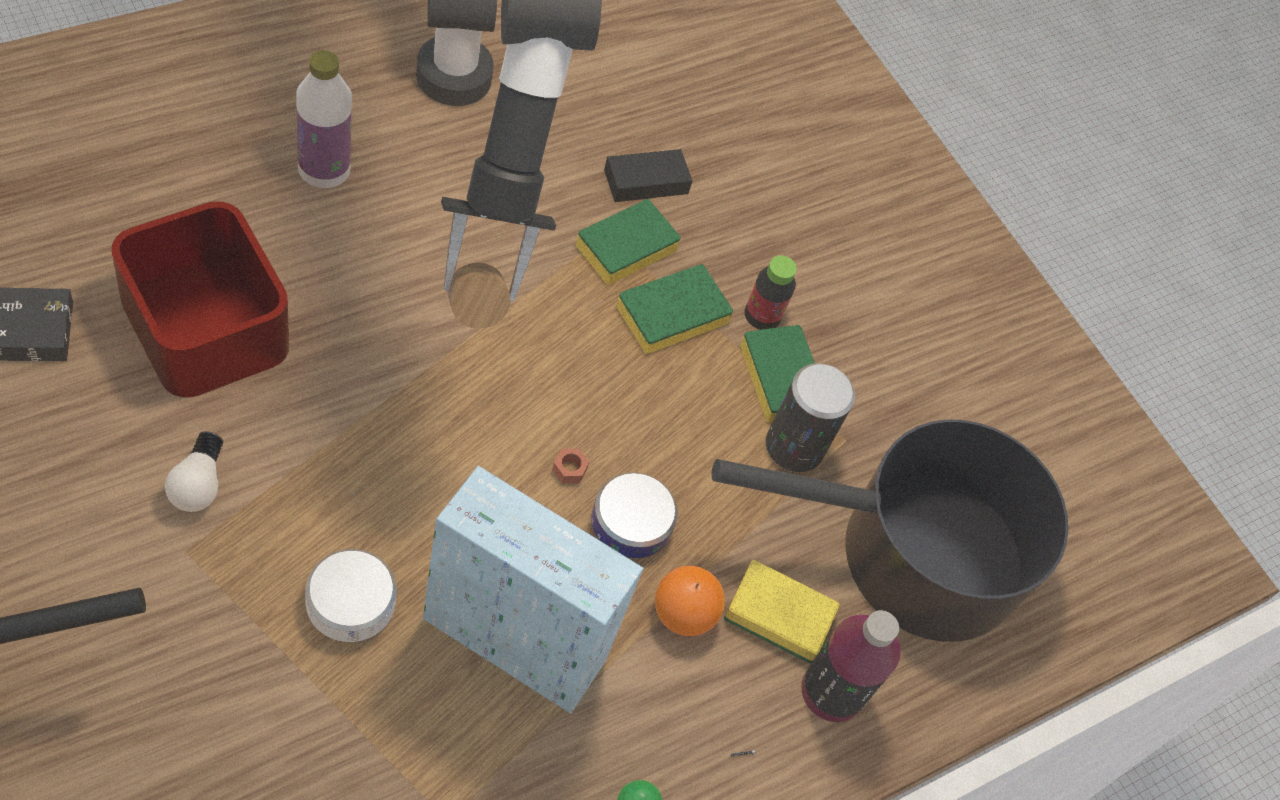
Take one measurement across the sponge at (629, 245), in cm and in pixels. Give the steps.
Actual span ~ 7.2 cm
Edges: (614, 214), (641, 268)
Span in the image = sqrt((641 - 614)**2 + (268 - 214)**2) = 60 px
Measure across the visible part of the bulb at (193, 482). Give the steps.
Actual span ~ 7.9 cm
Edges: (175, 506), (222, 445)
Span in the image = sqrt((222 - 175)**2 + (506 - 445)**2) = 77 px
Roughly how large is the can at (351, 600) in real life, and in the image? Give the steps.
Actual span ~ 8.9 cm
Edges: (351, 549), (351, 641)
Span in the image = 641 - 549 = 92 px
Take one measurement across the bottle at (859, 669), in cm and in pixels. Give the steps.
Actual span ~ 6.3 cm
Edges: (826, 642), (880, 686)
Span in the image = sqrt((880 - 826)**2 + (686 - 642)**2) = 70 px
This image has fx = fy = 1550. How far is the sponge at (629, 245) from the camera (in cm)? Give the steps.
Depth = focal length * actual span / span in the image = 1550 * 7.2 / 60 = 186.0 cm
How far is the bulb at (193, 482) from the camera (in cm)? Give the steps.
Depth = focal length * actual span / span in the image = 1550 * 7.9 / 77 = 159.0 cm
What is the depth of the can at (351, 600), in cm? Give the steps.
Depth = focal length * actual span / span in the image = 1550 * 8.9 / 92 = 149.9 cm
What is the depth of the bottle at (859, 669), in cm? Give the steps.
Depth = focal length * actual span / span in the image = 1550 * 6.3 / 70 = 139.5 cm
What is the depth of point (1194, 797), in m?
2.301
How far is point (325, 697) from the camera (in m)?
1.439
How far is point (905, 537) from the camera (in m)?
1.633
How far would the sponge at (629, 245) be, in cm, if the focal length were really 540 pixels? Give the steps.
Depth = focal length * actual span / span in the image = 540 * 7.2 / 60 = 64.8 cm
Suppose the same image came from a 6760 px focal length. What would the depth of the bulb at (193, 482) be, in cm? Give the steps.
Depth = focal length * actual span / span in the image = 6760 * 7.9 / 77 = 693.6 cm
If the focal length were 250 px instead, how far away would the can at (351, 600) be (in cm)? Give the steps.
Depth = focal length * actual span / span in the image = 250 * 8.9 / 92 = 24.2 cm
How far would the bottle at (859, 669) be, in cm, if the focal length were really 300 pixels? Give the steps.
Depth = focal length * actual span / span in the image = 300 * 6.3 / 70 = 27.0 cm
